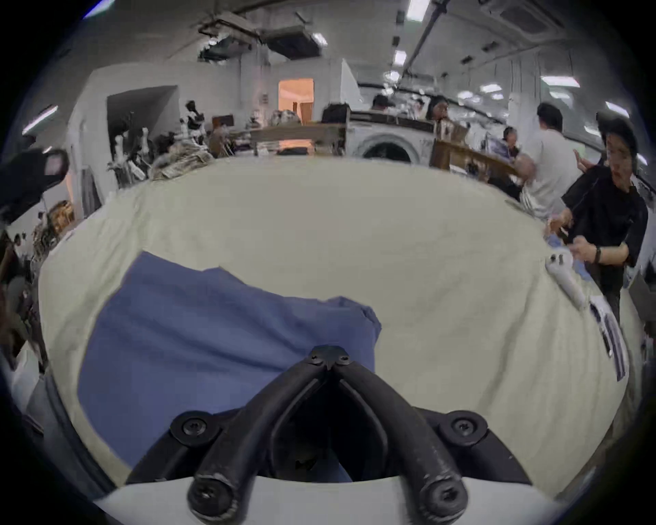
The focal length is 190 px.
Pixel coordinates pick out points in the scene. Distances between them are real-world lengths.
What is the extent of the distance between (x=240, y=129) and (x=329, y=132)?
5.111 m

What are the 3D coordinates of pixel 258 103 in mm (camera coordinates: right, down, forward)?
(-2065, -4746, 4250)

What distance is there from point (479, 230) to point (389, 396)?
1.190 ft

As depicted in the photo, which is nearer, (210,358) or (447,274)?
(210,358)

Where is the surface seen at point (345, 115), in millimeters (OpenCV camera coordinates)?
(129, -1103, 1182)

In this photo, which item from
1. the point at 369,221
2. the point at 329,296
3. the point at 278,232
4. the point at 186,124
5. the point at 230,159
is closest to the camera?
the point at 329,296

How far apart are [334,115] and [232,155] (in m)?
3.571

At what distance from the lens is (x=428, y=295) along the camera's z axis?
17.0 centimetres

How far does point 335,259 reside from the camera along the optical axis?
0.688ft

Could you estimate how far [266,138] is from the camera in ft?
4.475

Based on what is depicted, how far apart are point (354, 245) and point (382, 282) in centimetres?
6.5

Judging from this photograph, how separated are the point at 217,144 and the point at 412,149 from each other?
4408mm

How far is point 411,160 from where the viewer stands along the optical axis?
1.119 meters

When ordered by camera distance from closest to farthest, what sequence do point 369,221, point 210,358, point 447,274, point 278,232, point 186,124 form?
point 210,358 → point 447,274 → point 278,232 → point 369,221 → point 186,124

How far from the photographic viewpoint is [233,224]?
26.9cm

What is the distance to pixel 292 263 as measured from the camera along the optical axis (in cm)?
20.2

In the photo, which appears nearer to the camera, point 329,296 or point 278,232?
point 329,296

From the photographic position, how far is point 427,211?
0.332 meters

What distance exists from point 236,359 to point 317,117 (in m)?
6.468

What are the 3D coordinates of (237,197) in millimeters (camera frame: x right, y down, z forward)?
(-187, -135, 360)

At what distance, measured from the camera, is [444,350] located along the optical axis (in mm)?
125

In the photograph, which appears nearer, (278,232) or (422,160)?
(278,232)

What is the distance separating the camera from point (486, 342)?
0.125 meters
